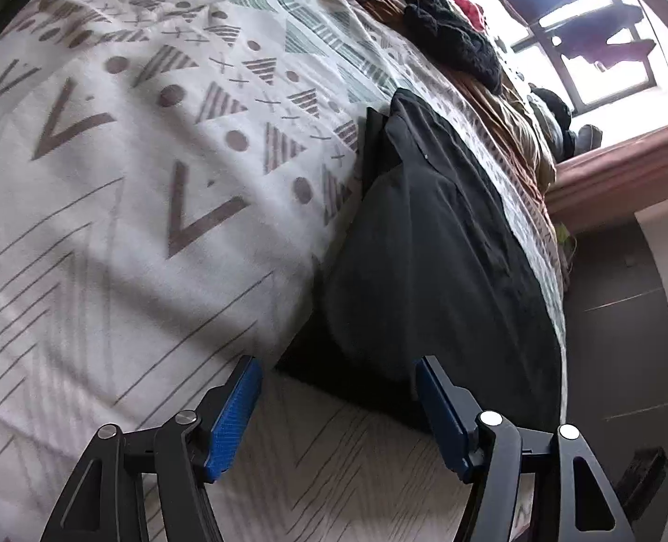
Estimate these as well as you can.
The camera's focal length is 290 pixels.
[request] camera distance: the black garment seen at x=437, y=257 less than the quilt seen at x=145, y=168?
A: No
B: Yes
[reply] A
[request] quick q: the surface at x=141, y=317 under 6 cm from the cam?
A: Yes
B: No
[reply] B
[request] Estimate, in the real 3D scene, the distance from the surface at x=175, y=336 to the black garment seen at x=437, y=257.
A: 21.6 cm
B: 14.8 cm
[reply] B
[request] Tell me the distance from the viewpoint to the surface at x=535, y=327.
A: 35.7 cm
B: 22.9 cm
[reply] A
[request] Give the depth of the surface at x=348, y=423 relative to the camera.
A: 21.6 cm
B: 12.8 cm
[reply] B
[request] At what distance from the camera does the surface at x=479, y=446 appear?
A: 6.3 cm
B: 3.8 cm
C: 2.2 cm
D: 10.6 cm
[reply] A
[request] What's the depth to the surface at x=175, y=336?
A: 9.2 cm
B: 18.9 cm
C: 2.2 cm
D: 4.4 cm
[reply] A
